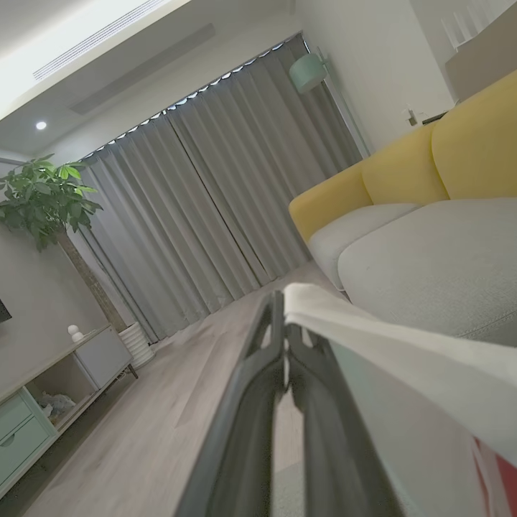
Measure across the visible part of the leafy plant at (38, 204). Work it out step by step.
Physical size ≈ 67.8 cm
Edges: (21, 164), (56, 243)
Size in pixels = √((56 − 21)² + (243 − 164)²) = 86 px
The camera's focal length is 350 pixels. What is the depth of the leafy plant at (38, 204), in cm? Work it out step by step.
Distance = focal length × physical size / size in pixels = 350 × 67.8 / 86 = 275.9 cm
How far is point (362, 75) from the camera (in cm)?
257.9
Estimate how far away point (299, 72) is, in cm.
296.8
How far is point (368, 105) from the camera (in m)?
2.764
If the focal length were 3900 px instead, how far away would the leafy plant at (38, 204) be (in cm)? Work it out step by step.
Distance = focal length × physical size / size in pixels = 3900 × 67.8 / 86 = 3074.7 cm
